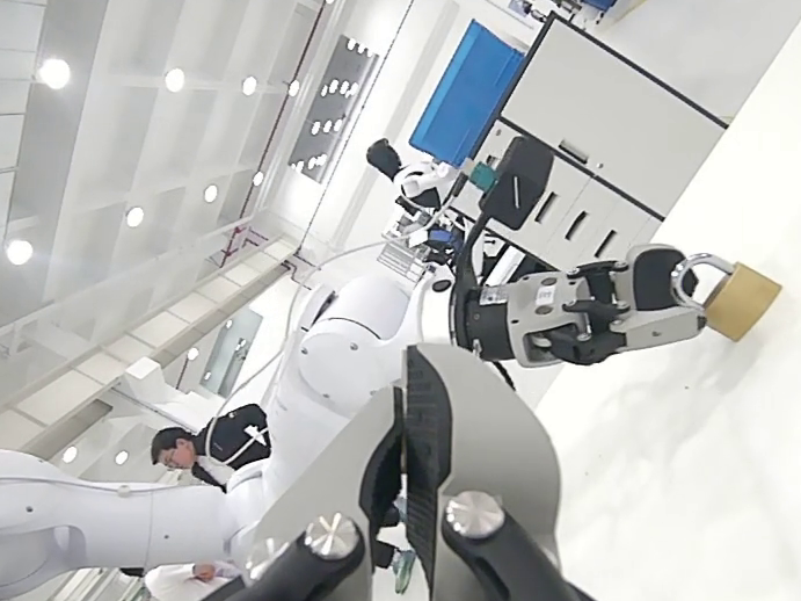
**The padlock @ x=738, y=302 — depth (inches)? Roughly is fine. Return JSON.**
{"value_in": 14}

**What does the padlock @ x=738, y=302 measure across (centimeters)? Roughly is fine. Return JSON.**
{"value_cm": 4}

